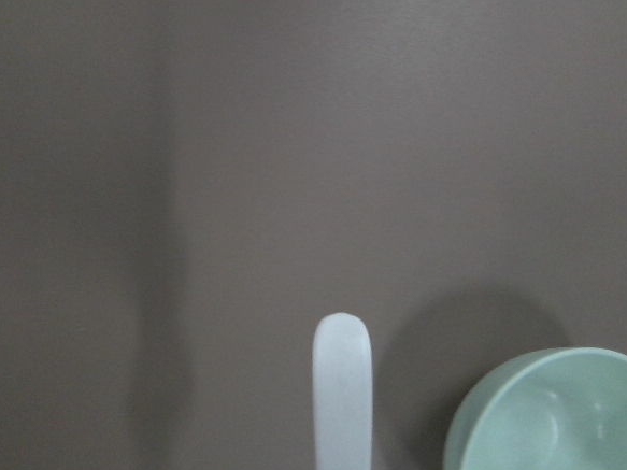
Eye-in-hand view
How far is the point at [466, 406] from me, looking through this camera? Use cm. 27 cm
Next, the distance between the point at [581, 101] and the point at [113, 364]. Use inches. 13 in
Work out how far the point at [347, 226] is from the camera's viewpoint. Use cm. 29 cm
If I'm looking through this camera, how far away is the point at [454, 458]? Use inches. 10 in
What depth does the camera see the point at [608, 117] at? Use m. 0.32 m
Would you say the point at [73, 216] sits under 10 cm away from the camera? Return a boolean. false
